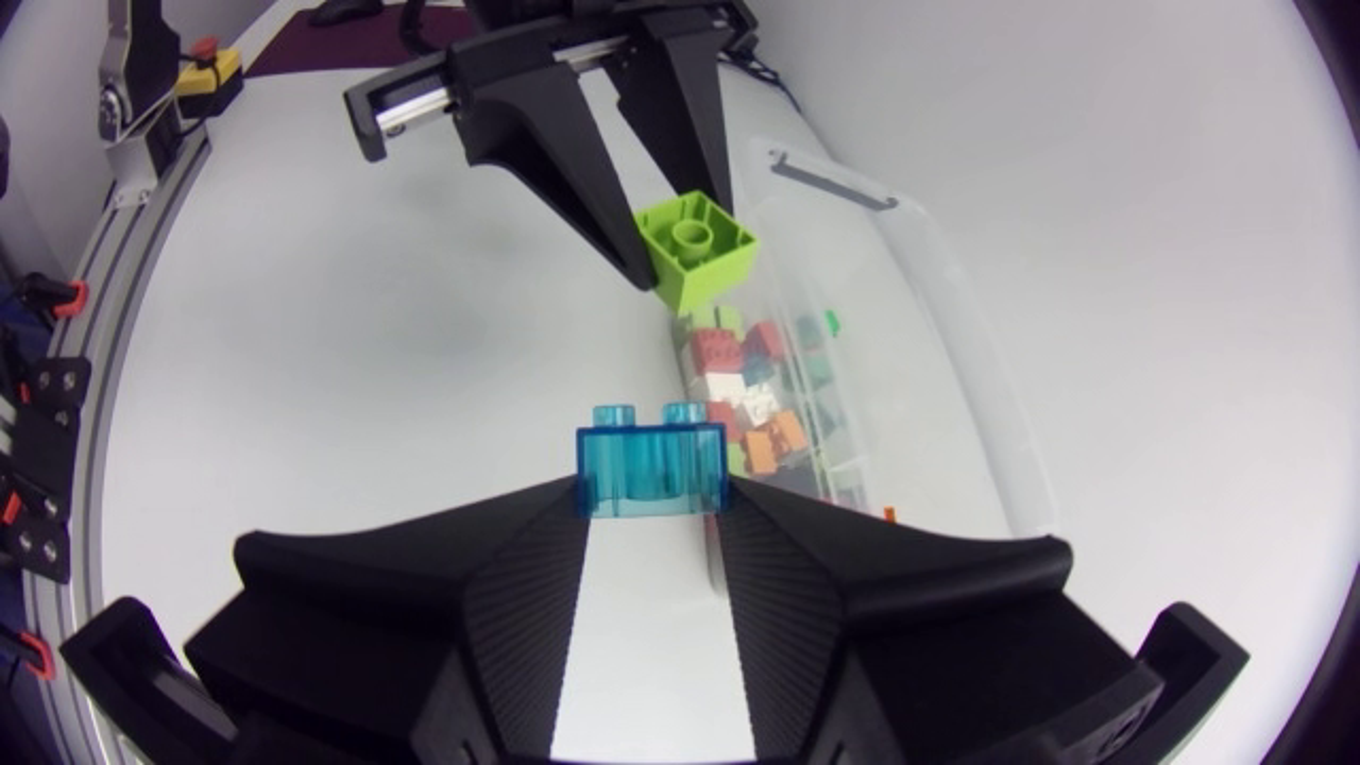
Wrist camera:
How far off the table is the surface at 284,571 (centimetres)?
24.9 cm
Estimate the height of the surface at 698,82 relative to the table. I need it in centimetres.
24.1 cm
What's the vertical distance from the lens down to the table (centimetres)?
30.3 cm
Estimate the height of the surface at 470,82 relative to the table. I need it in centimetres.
23.4 cm
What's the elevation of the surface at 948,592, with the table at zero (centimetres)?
27.4 cm
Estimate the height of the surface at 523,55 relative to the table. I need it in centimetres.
24.0 cm
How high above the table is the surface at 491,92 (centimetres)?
23.3 cm
